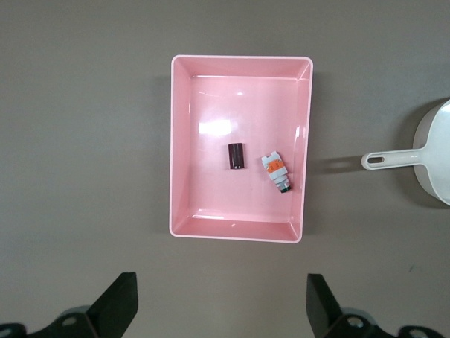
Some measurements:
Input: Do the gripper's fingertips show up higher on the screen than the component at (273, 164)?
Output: No.
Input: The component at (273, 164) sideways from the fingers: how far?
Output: Probably 7.6cm right.
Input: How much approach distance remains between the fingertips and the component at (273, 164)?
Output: Roughly 42.4cm.
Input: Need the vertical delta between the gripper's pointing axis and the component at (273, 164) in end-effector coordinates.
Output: 6.1cm up.
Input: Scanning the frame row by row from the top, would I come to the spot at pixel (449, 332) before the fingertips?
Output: No.
